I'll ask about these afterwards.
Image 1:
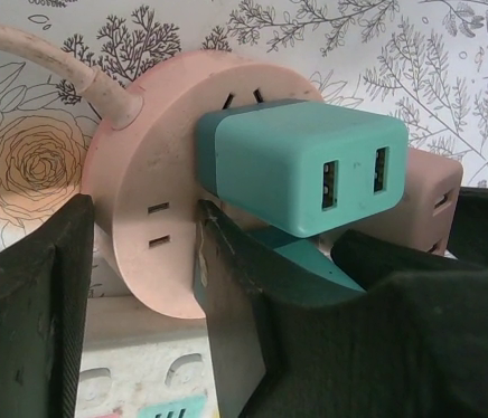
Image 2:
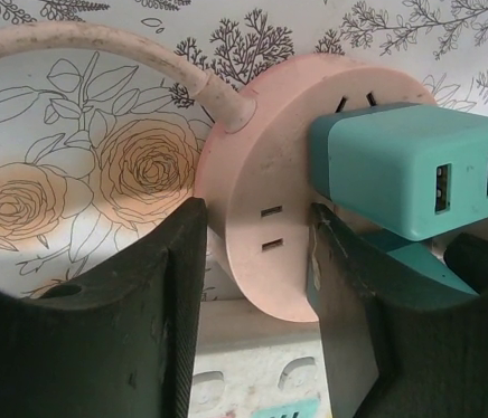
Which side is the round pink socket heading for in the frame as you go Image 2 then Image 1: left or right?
left

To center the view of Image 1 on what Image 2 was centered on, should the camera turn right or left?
left

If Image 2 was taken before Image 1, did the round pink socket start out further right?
yes

